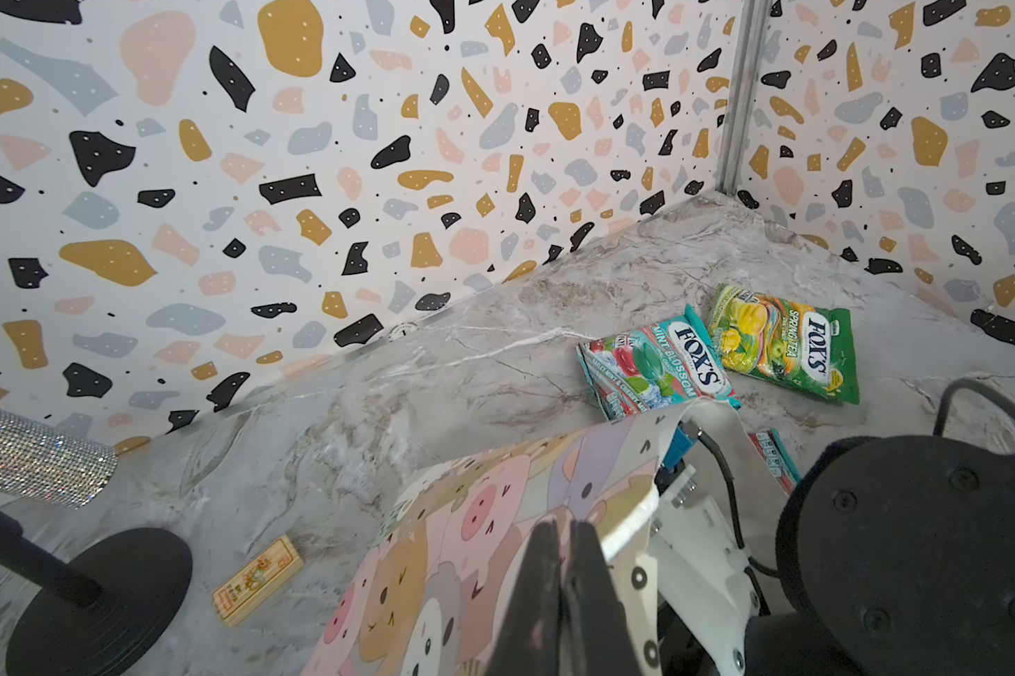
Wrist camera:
Question: What's your best estimate of how long the green packet at pixel <782, 341> is?
(a) 16.2 cm
(b) 10.2 cm
Answer: (a)

Question: Depth check: which is nearer the camera, the small wooden block or the glittery silver cylinder?
(a) the glittery silver cylinder
(b) the small wooden block
Answer: (a)

Question: Out of the black round stand at pixel <74, 643> and the green packet at pixel <782, 341>, which one is the farther away?
(a) the black round stand
(b) the green packet
Answer: (b)

